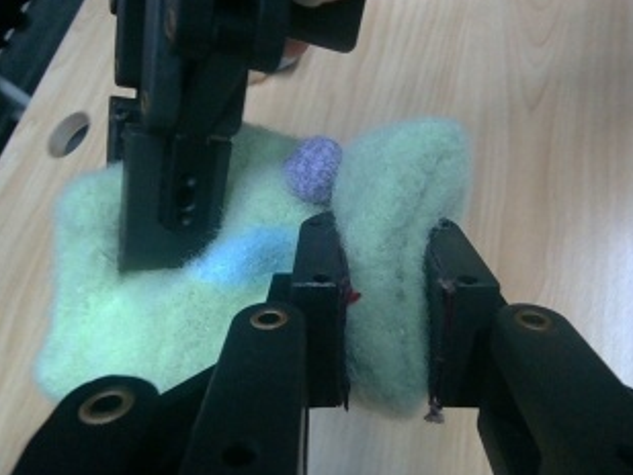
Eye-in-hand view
1. Depth reading at the spot at (627, 181)? [cm] Number only.
21.2
2. which is nearer, the spot at (472, 459) or the spot at (212, 52)
spot at (212, 52)
3. Work out how far the spot at (486, 433) is from the camera's viewpoint. [cm] Number only.
7.4
4. how far between the spot at (164, 277) and the spot at (486, 433)
[cm] Number only.
8.7
